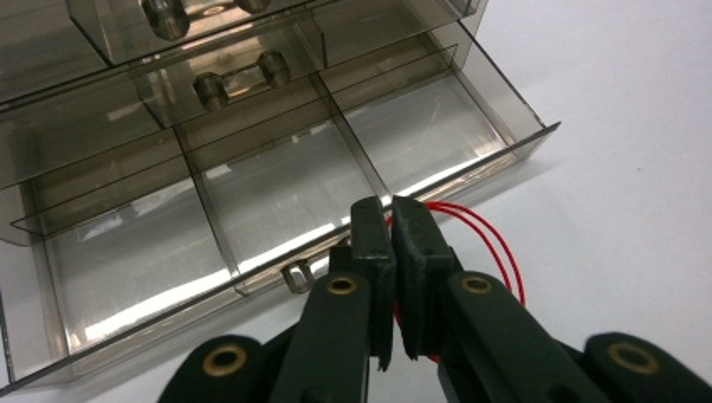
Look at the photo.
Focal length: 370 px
Quick one: the surface at (571, 36) or the surface at (118, 316), which is farther out from the camera? surface at (571, 36)
How far is the surface at (135, 385) from me, looking through this camera (cm)? 14.2
Tell me if the bottom drawer at (277, 209) is beyond 10 centimeters from the camera. yes
